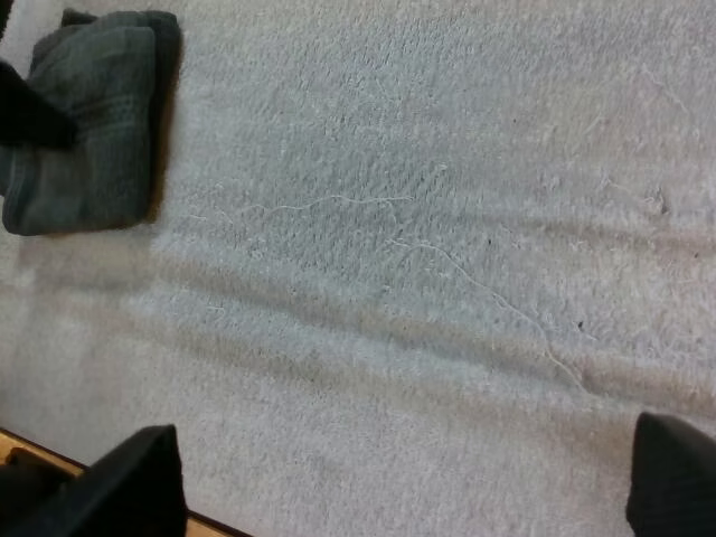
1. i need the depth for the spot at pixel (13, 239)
Roughly 0.57 m.
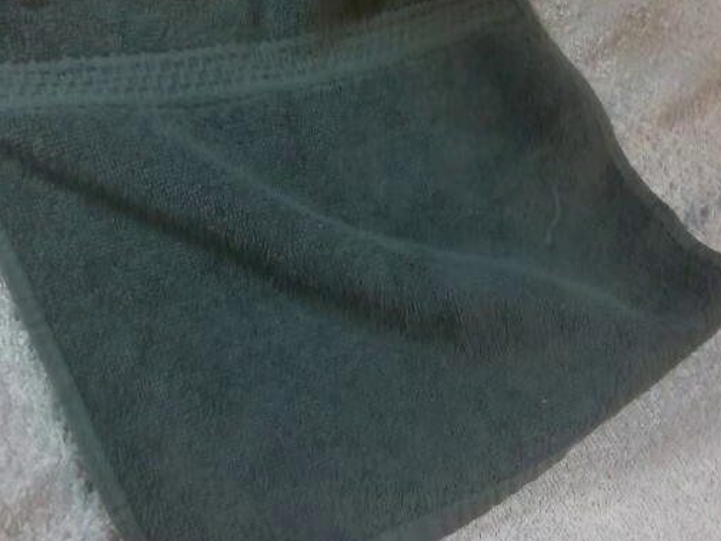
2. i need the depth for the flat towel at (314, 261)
Roughly 0.36 m.
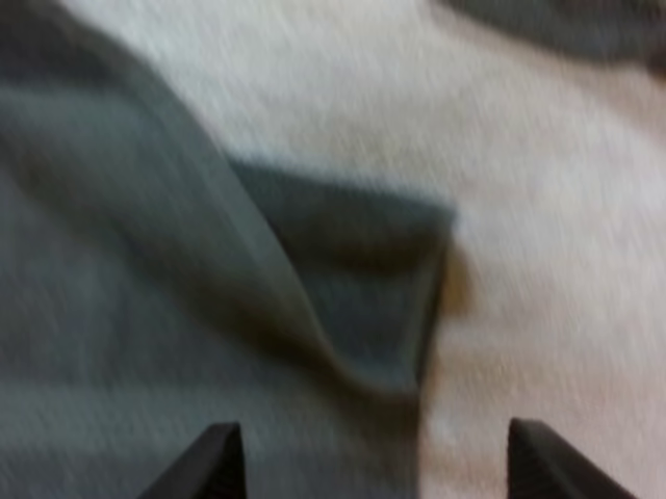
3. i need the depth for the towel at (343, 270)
Roughly 0.29 m.
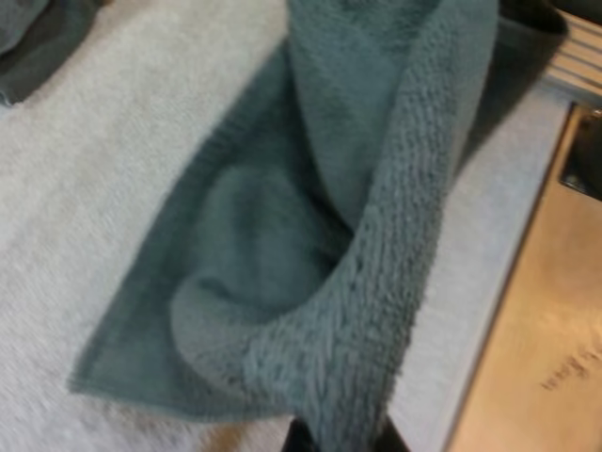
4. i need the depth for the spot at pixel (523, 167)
Roughly 0.49 m.
